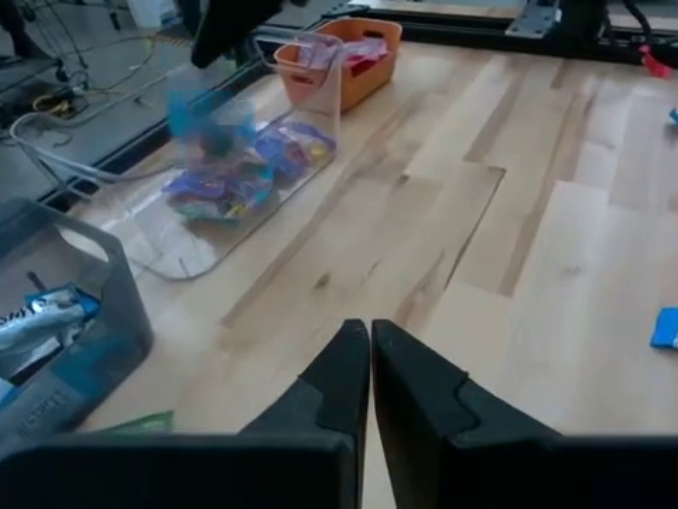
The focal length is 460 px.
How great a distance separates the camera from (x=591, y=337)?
0.958ft

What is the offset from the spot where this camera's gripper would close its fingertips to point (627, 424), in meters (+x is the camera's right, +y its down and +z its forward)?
(0.150, 0.073, 0.140)

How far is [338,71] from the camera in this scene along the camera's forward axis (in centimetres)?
41.8

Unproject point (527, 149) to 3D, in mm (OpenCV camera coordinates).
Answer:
(185, -103, 453)

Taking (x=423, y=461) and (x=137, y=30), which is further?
(x=137, y=30)

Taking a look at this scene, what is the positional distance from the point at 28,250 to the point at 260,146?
8.50 inches

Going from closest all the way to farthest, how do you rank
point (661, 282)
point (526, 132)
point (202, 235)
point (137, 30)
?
point (661, 282) → point (202, 235) → point (526, 132) → point (137, 30)

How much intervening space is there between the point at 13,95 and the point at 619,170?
338.8 centimetres

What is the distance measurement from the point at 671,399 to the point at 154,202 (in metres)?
0.428

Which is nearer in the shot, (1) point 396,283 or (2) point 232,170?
(1) point 396,283

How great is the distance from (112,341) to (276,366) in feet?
0.344

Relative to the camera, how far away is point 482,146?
0.464 meters

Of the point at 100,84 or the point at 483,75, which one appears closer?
the point at 483,75

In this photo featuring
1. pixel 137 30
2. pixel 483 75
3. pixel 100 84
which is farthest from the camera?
pixel 137 30

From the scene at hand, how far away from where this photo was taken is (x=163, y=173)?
476 mm

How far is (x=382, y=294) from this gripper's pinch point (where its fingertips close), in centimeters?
22.4

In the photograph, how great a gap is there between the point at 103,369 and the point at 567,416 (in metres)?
0.278

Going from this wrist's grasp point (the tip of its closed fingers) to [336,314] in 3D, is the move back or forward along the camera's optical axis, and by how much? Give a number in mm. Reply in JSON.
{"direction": "forward", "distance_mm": 212}

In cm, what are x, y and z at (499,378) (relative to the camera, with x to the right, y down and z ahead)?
(9.6, 7.5, 27.7)

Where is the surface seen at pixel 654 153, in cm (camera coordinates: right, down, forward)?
(29.5, -9.4, 43.2)

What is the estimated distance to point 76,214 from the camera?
434 millimetres

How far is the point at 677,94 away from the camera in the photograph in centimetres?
51.1

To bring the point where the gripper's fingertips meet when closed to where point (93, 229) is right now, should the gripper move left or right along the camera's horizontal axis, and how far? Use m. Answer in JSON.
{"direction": "left", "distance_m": 0.161}

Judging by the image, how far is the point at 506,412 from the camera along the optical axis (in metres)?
0.064

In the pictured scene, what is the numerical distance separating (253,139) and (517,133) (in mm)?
270

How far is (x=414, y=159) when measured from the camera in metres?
0.457

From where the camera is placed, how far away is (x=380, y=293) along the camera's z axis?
1.090ft
